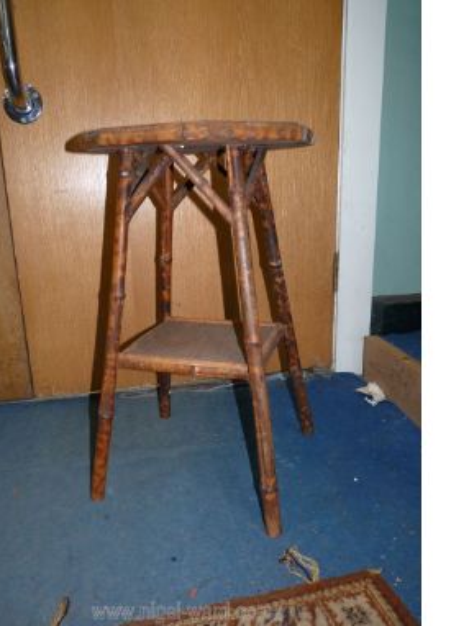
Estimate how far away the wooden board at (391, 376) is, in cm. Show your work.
Edges: (366, 336), (419, 427)
Physical size ≈ 26.2 cm
Size in pixels = √((419 - 366)² + (427 - 336)²) = 105 px
Focal length ≈ 450 px
Depth = focal length · physical size / size in pixels = 450 · 26.2 / 105 = 112.3 cm
